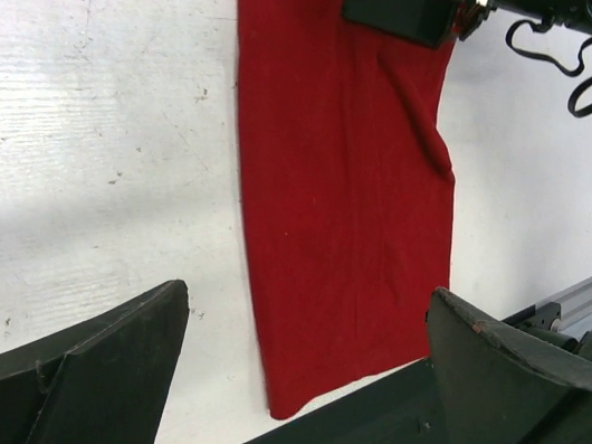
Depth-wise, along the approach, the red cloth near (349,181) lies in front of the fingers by 0.194 meters.
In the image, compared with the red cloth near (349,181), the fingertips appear lower.
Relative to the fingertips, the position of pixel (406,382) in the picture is lower.
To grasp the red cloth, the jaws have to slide right.
